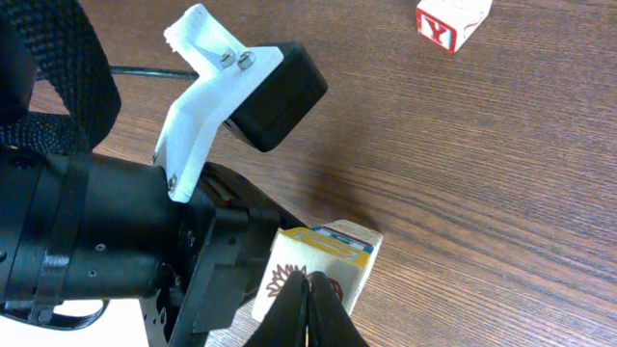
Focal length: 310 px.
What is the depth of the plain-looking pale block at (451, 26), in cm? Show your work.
Actual size: about 3.7 cm
Edge pixels: (417, 26), (478, 26)
Apparent size = 478 - 417 = 61 px
Distance = focal length * actual size / apparent size = 310 * 3.7 / 61 = 18.8 cm
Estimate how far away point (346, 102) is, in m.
0.23
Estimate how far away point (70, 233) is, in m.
0.10
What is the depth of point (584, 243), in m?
0.17
